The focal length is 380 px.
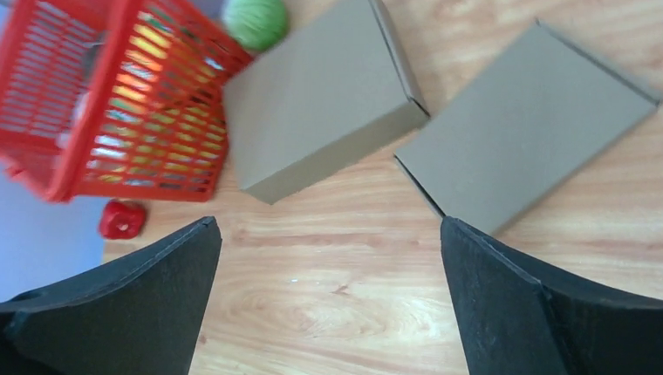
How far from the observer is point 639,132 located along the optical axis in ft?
1.097

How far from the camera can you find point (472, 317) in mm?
116

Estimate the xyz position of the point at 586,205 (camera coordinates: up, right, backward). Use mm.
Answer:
(-17, 237, -345)

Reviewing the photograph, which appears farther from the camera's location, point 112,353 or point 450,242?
point 450,242

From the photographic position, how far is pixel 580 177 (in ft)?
1.154

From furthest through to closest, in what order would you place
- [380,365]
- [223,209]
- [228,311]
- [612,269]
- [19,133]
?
[19,133] > [223,209] > [228,311] > [380,365] > [612,269]

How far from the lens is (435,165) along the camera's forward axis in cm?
39.7

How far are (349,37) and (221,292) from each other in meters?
0.412

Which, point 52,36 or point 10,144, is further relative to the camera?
point 52,36

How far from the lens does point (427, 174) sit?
400 mm

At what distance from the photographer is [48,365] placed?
0.202 feet

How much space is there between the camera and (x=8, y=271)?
2.273ft

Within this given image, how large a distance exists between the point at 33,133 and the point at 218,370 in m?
0.580

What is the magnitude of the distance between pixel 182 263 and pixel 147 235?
0.673 metres

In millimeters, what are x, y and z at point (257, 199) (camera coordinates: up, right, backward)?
(-17, -105, -534)

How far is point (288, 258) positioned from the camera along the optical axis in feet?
1.704

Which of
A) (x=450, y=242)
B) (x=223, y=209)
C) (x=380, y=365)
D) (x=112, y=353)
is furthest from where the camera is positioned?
(x=223, y=209)

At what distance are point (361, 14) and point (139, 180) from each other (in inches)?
14.49

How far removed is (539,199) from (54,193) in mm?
504

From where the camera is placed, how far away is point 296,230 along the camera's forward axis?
0.521 metres

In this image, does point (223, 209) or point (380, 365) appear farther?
point (223, 209)

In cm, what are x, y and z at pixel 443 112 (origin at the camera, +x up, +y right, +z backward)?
(8.1, 12.1, -40.3)

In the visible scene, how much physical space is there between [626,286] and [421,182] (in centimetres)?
19.8
